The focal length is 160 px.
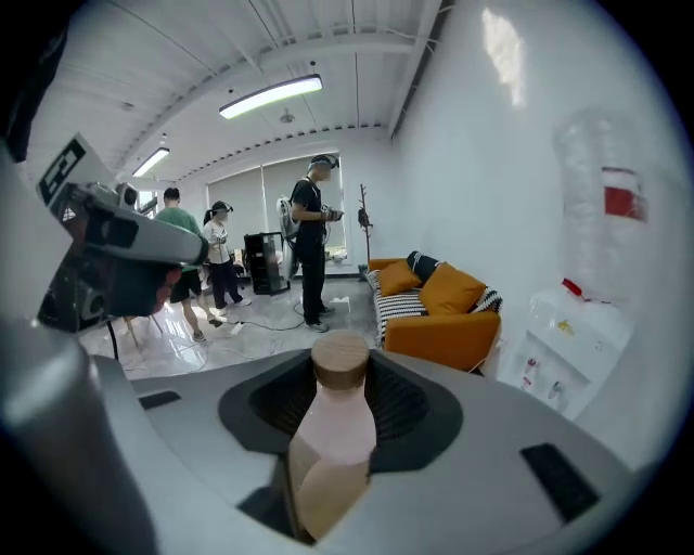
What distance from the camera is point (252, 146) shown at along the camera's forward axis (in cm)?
255.0

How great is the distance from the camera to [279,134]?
237.0 centimetres

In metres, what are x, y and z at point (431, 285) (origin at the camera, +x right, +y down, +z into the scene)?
(0.688, 0.106, 1.209)

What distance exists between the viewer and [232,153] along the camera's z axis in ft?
8.427

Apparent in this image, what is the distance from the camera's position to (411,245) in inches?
91.38

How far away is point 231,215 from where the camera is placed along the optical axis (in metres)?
3.292

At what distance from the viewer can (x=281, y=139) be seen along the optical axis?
2540mm

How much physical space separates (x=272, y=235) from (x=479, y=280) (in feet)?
9.071

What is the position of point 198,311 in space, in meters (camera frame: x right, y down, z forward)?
(-2.303, 0.622, 2.037)

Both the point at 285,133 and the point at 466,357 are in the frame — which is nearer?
the point at 466,357

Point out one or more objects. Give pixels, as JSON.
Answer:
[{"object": "small container", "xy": [335, 425]}]

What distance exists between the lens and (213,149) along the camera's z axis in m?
2.155

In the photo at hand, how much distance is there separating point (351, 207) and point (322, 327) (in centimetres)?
221.5

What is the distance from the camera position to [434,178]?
1.401m

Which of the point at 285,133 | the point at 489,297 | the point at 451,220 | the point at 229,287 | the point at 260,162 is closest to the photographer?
the point at 489,297

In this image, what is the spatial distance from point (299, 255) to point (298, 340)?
2.768 feet

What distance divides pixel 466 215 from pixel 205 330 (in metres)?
2.918
